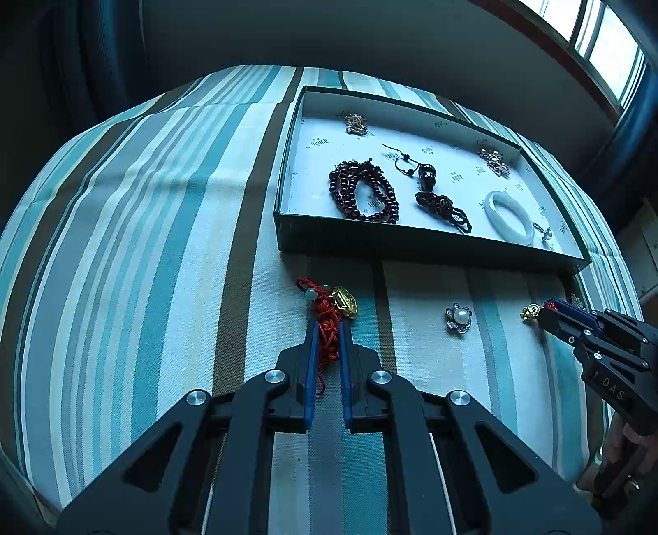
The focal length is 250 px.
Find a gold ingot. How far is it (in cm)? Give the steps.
Pixel: (344, 299)
Edge pixels: (333, 288), (355, 314)
Apparent size = sqrt((355 - 333)**2 + (314 - 288)**2) = 34 px
Real size ~ 1.9 cm
Depth = focal length * real size / apparent size = 250 * 1.9 / 34 = 14.0 cm
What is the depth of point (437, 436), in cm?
6.3
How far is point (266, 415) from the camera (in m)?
0.062
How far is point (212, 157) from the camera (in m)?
0.201
